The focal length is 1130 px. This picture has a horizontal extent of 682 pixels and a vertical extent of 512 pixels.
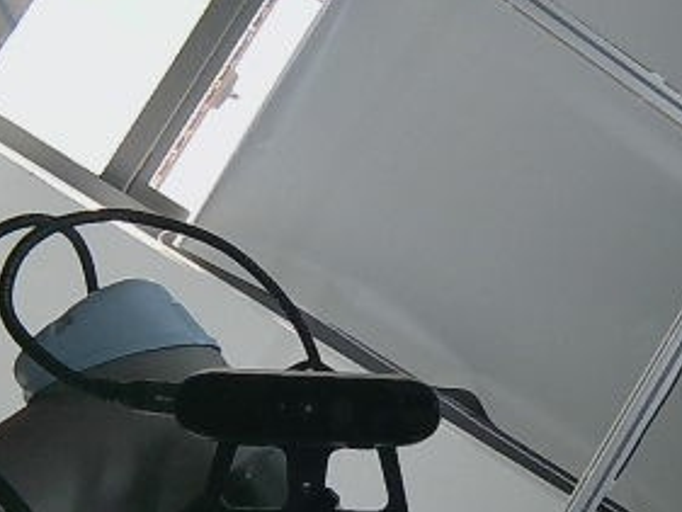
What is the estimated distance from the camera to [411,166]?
2.674m

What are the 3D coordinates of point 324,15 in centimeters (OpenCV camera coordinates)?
(-3.6, -54.7, 266.0)

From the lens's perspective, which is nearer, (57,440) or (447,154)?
(57,440)

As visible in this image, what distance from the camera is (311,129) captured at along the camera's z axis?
8.704 feet

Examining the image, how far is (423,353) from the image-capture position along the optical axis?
266.1 centimetres

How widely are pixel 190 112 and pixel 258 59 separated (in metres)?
0.213

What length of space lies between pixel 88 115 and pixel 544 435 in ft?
4.332

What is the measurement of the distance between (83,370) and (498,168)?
89.72 inches

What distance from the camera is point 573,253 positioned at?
2713 millimetres

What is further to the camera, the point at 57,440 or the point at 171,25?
the point at 171,25

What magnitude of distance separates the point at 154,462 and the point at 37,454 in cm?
4.8

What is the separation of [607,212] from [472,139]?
37.8 centimetres

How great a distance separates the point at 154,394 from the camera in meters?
0.396

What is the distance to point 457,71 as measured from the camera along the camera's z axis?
2.693 meters

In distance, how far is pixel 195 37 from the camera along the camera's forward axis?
2.765 m

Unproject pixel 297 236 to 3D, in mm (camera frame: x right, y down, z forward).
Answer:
(-100, -43, 2639)

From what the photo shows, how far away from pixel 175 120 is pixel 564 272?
39.14 inches

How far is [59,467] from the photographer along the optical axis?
0.475 meters

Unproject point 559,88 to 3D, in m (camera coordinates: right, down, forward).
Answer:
(0.524, -0.399, 2.720)

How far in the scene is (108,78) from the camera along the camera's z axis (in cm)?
273.4
